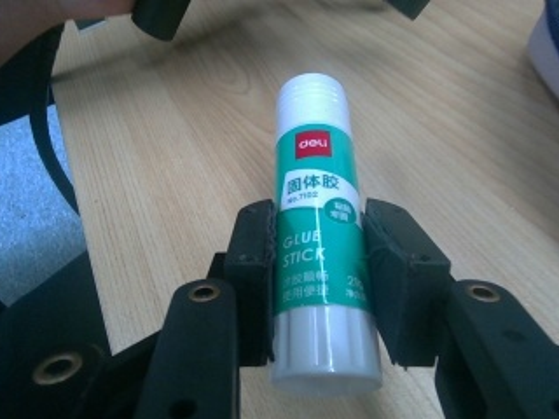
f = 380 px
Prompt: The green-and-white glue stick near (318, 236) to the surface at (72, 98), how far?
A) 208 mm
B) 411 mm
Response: A)

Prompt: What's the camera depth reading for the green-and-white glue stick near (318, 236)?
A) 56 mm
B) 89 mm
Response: B)

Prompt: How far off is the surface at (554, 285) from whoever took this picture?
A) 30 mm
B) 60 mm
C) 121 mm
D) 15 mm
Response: C)

